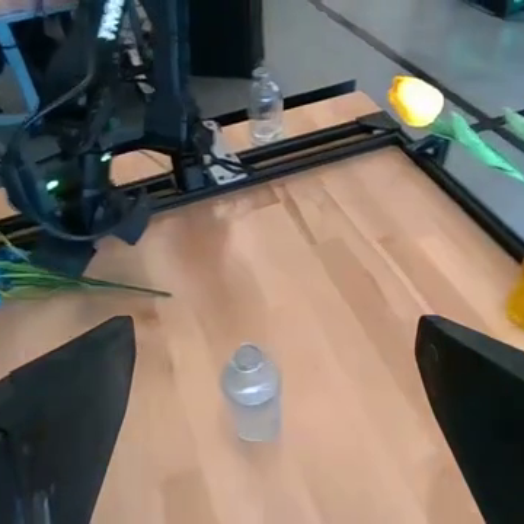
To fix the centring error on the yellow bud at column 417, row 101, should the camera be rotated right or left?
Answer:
Right
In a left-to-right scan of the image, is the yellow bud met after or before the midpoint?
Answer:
After
